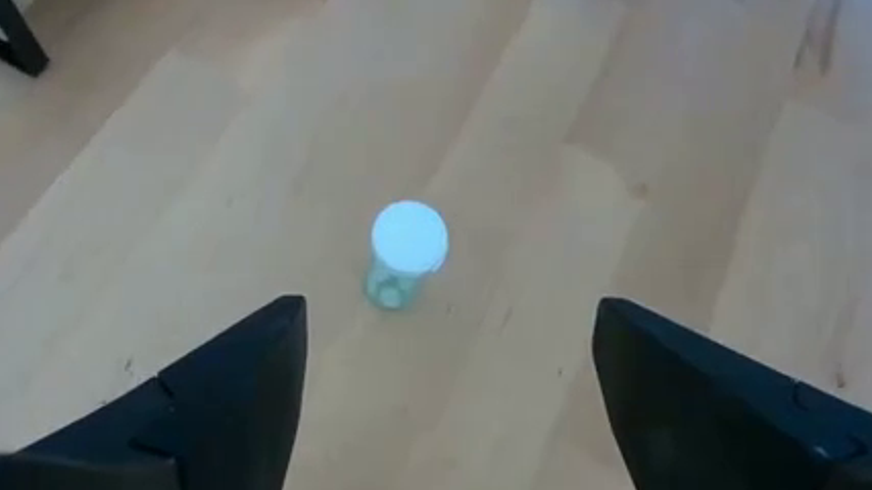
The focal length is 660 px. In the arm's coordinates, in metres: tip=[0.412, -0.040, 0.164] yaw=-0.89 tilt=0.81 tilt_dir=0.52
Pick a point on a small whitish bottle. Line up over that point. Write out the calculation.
Small whitish bottle: pixel (409, 233)
Where the gripper would land: (345, 453)
Error right in the image ≈ 0.013 m
Error up in the image ≈ 0.065 m
Image right, in the arm's axes = (cos(yaw), sin(yaw)) = (cos(-0.89), sin(-0.89)) = (0.629, -0.777)
Image up, in the arm's axes = (-sin(yaw), cos(yaw)) = (0.777, 0.629)
Move = error right * image right + error up * image up = 0.013 * (0.629, -0.777) + 0.065 * (0.777, 0.629) = (0.059, 0.031) m
Target = tip + move = (0.412, -0.040) + (0.059, 0.031) = (0.471, -0.009) m
Length of the move = sqrt(0.059^2 + 0.031^2) = 0.067 m
Lined up before moving (within 0.02 m)? 0.067 >= 0.02, so no
